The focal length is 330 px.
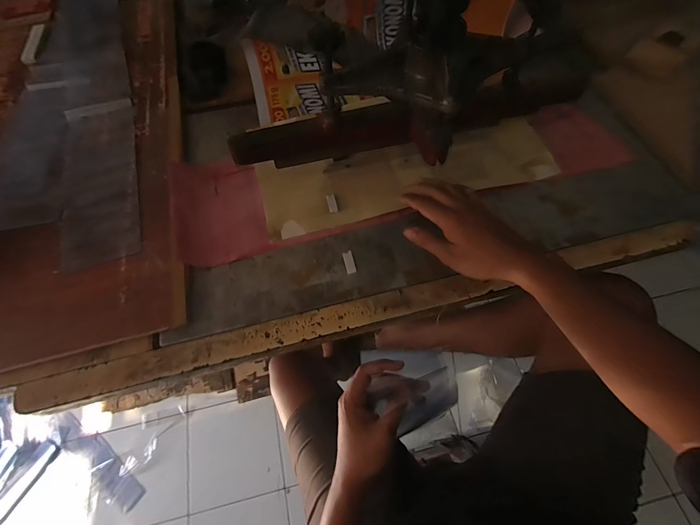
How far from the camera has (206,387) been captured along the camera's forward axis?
1208 mm

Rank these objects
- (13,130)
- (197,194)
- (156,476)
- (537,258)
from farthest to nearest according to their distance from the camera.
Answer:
1. (156,476)
2. (13,130)
3. (197,194)
4. (537,258)

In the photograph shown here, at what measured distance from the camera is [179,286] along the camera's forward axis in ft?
1.33

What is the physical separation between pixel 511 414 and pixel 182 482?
3.529 feet

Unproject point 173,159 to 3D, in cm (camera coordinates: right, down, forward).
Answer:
(-26.8, -15.6, 50.2)

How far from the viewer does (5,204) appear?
0.47m

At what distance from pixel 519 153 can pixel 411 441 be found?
3.311ft

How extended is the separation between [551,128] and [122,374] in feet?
2.34

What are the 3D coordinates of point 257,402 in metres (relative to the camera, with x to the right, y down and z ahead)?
(-0.333, 0.503, 1.190)

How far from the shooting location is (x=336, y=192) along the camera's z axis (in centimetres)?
48.1

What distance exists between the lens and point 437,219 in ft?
1.29

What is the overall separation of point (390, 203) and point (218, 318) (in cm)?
27.0

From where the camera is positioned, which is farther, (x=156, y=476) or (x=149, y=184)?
(x=156, y=476)

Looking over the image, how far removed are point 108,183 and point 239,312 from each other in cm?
29.0

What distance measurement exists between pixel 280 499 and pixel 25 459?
2.883 feet

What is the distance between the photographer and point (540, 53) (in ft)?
1.42

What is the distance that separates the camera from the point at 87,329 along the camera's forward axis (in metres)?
0.38

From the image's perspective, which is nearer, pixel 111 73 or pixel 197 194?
pixel 197 194

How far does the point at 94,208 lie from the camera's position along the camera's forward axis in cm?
46.0

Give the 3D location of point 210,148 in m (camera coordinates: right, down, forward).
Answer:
(-0.220, -0.179, 0.522)

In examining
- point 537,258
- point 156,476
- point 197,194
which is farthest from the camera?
point 156,476

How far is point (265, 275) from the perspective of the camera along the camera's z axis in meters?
0.43
